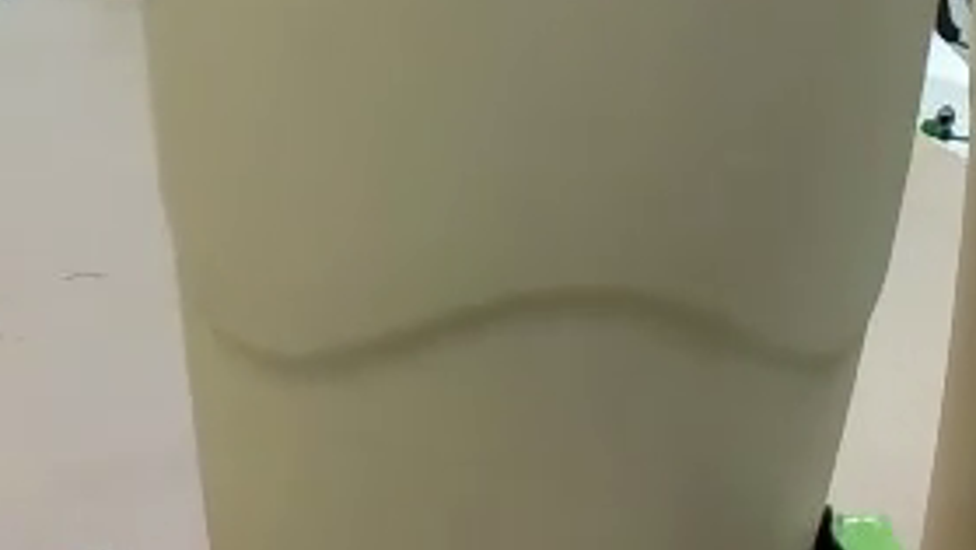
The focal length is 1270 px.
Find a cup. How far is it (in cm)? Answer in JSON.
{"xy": [540, 348], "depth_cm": 9.9}
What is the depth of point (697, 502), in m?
0.108
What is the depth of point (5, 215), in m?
0.492
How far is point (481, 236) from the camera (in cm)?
9.6
